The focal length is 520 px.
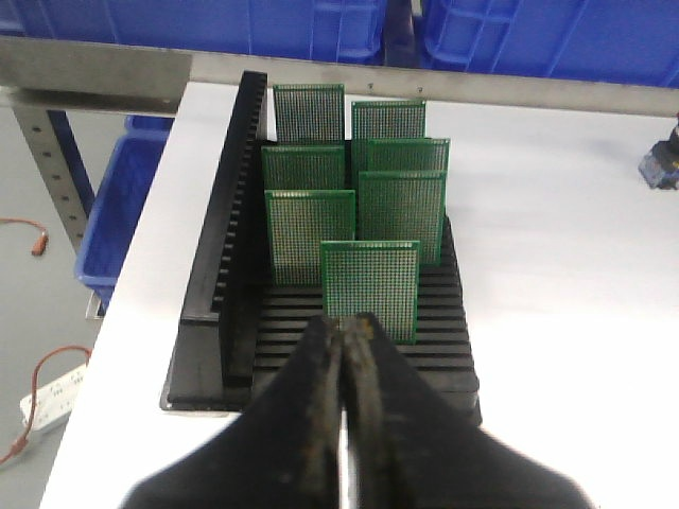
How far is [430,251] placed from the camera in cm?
37.8

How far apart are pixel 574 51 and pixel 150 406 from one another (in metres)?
0.500

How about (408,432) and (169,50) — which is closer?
(408,432)

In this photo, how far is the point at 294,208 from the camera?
33.8cm

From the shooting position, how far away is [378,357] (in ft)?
0.301

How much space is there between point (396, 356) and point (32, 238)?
4.409ft

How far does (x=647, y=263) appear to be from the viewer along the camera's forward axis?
0.445 m

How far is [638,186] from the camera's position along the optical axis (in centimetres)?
50.7

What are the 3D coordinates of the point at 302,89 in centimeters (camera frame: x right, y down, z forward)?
(-3.0, -11.4, 41.5)

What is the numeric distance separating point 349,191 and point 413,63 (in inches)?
10.66

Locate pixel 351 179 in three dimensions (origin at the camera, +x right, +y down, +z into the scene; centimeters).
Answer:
(0.9, -4.4, 43.2)

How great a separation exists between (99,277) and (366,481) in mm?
835

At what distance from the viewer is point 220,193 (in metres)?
0.327

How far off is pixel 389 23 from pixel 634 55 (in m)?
0.254

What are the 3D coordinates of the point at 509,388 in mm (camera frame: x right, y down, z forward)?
(116, 106, 360)

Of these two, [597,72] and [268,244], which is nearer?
[268,244]

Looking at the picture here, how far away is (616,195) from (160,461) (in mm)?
443

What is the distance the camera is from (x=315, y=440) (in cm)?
6.6

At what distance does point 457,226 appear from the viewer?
45.4cm

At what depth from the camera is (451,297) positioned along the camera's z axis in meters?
0.364

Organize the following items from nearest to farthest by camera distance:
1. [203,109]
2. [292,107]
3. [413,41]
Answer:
[292,107] → [203,109] → [413,41]

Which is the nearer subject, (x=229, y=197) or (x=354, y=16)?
(x=229, y=197)

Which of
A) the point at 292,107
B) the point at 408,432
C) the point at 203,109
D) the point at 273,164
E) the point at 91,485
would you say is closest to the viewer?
the point at 408,432
